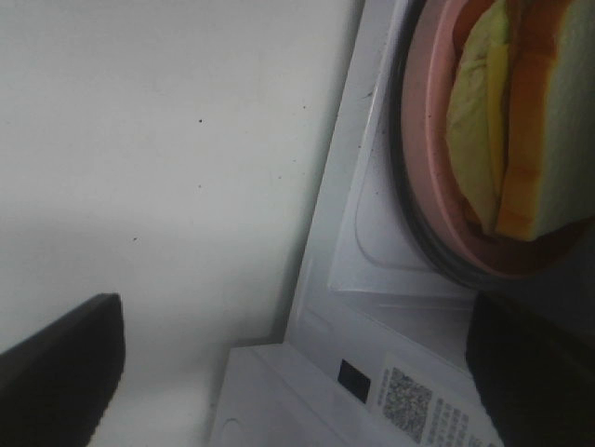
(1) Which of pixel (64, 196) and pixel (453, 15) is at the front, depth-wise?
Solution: Pixel (64, 196).
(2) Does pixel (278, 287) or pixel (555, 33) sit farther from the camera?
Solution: Pixel (278, 287).
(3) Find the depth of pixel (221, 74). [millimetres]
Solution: 253 millimetres.
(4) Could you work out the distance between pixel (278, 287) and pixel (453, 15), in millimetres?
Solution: 188 millimetres.
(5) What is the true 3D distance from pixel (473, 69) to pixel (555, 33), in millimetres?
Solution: 43 millimetres.
